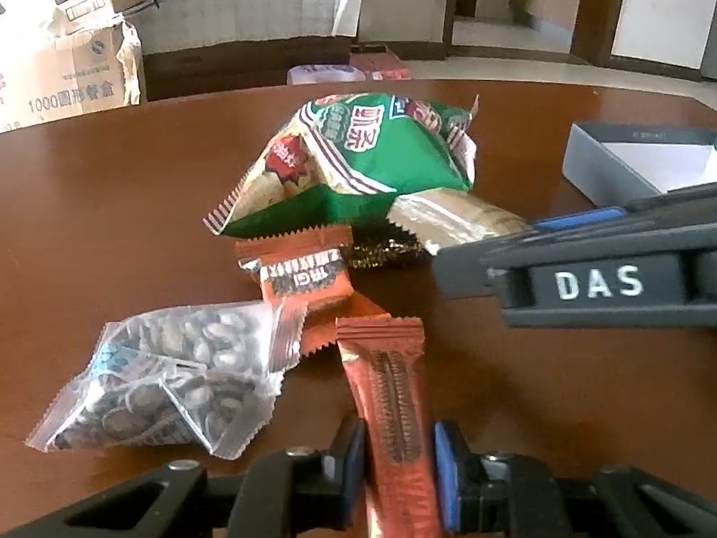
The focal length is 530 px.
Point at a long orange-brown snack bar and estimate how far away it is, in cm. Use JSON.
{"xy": [381, 350], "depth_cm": 14.7}
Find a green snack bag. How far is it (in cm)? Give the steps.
Pixel: (349, 154)
Edge pixels: (247, 172), (473, 144)
Apparent size = sqrt((473 - 247)**2 + (172 - 144)**2) = 228 px
True size ~ 11.3 cm
Distance = focal length * true size / apparent size = 530 * 11.3 / 228 = 26.3 cm
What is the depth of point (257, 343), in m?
0.203
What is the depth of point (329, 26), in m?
1.686
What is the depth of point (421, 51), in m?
2.231
